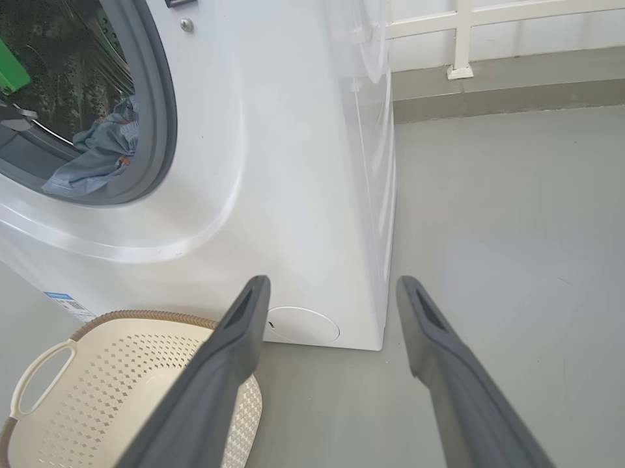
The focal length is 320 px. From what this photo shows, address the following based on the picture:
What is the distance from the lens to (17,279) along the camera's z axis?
2.646 feet

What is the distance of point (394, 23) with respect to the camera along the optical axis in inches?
33.38

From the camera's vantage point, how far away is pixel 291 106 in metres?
0.21

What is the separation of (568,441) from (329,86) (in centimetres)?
43.4

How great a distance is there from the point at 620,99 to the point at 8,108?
1.22m

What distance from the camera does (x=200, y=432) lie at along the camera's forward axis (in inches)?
2.21

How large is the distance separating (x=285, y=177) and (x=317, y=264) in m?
0.11

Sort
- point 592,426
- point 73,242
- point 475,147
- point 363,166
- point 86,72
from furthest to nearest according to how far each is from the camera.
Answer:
point 475,147 > point 86,72 > point 73,242 > point 592,426 > point 363,166

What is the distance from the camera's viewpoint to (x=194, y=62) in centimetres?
22.2

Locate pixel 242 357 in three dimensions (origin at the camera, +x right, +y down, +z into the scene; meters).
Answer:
(-0.017, 0.030, 0.077)

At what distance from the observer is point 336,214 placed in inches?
10.60

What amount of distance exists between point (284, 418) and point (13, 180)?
1.436 feet

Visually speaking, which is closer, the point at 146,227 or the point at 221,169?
the point at 221,169

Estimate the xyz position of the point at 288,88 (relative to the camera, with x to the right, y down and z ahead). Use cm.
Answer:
(-1.5, -9.3, 20.4)

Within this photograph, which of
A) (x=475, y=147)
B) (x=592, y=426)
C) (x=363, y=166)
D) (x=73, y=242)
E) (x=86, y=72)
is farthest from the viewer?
(x=475, y=147)

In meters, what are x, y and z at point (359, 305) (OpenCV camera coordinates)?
(0.053, 0.081, 0.357)

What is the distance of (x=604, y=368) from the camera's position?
36.5 centimetres

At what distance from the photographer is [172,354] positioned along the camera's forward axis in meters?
0.48

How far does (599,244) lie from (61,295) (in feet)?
2.91

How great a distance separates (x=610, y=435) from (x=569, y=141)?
644mm

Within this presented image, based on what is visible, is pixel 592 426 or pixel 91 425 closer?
pixel 592 426

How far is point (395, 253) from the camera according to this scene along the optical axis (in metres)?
0.58

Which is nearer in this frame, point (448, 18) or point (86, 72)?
point (86, 72)
